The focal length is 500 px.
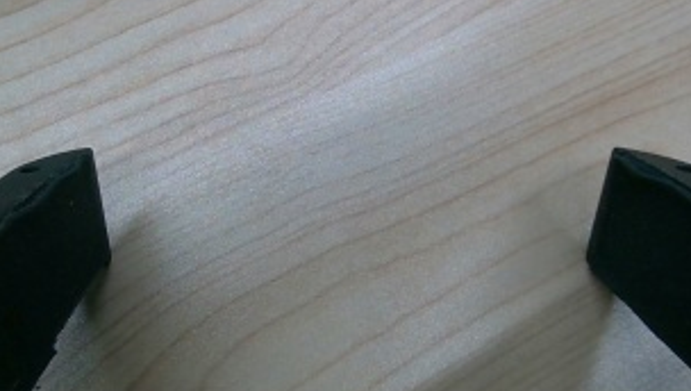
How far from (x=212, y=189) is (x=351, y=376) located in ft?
0.15

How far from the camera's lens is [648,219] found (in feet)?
0.26

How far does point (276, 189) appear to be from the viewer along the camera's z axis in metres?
0.10

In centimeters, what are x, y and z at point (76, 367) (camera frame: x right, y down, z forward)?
(-4.8, 3.1, 8.6)

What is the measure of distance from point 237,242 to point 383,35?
0.06m

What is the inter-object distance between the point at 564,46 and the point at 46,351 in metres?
0.12

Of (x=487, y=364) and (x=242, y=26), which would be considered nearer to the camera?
(x=487, y=364)

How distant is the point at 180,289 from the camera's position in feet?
0.30

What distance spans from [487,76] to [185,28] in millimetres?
71

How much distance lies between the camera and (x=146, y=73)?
0.11 meters

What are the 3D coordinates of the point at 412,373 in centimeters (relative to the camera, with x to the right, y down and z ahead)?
(1.2, 3.2, 9.1)

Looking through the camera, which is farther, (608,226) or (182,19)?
(182,19)

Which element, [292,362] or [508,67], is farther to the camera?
[508,67]

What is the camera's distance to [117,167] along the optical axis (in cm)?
10.0

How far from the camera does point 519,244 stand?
101mm

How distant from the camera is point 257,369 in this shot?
8.9 cm

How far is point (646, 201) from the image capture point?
78 mm

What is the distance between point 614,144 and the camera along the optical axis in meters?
0.11

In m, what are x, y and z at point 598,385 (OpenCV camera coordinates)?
(0.045, 0.034, 0.093)

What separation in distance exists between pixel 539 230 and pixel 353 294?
0.131ft
